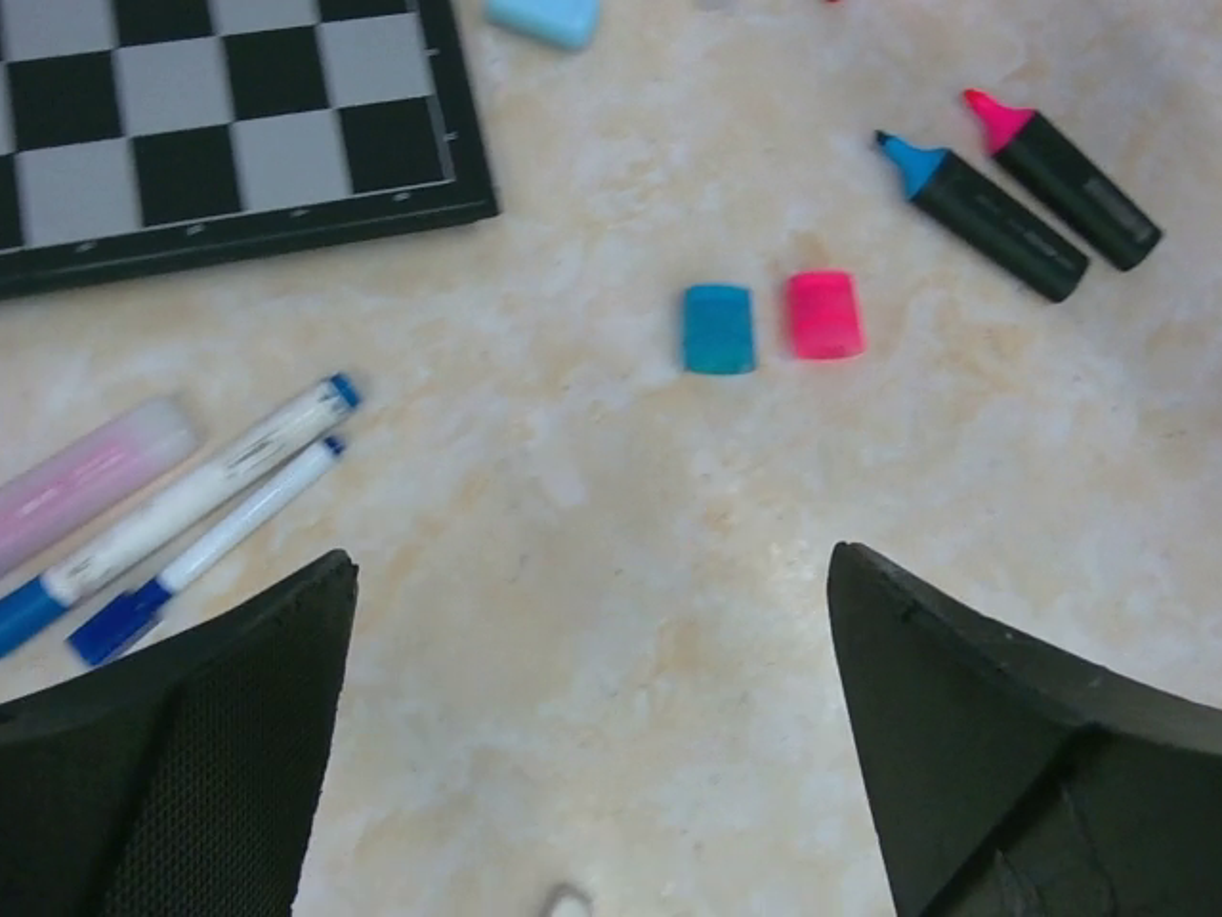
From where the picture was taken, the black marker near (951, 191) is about 32 centimeters away.
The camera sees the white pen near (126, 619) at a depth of 26 centimeters.
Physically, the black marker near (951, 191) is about 10 centimeters in length.
